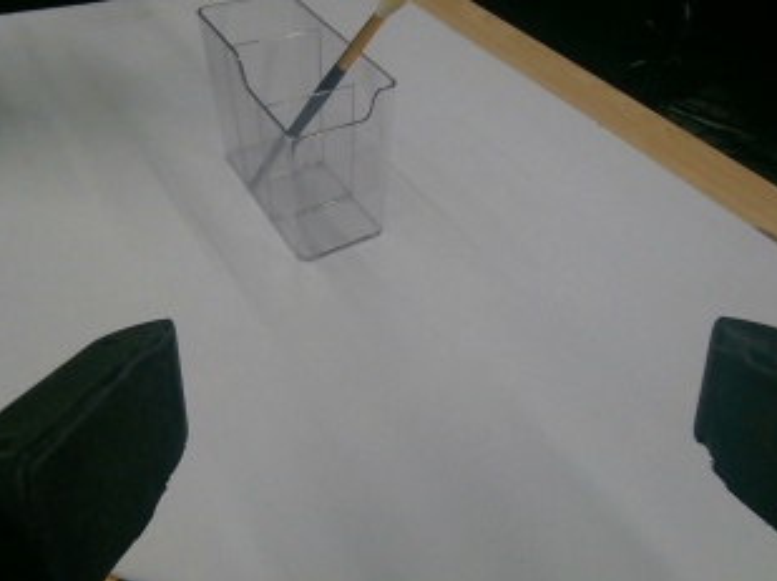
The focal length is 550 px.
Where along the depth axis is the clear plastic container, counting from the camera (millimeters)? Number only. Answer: 302
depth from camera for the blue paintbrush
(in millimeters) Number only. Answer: 306
